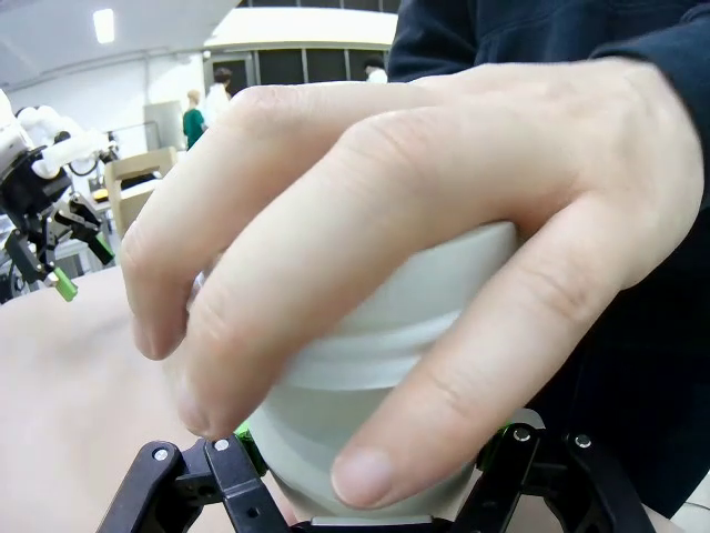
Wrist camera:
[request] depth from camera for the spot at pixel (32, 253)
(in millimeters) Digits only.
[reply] 345
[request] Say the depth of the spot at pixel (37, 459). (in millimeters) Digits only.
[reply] 259
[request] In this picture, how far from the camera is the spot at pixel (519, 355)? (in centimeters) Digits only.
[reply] 6.1
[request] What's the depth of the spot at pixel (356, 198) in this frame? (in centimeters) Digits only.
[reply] 6.2
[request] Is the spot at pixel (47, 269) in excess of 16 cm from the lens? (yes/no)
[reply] Yes
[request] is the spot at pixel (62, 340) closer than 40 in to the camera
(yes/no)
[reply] Yes
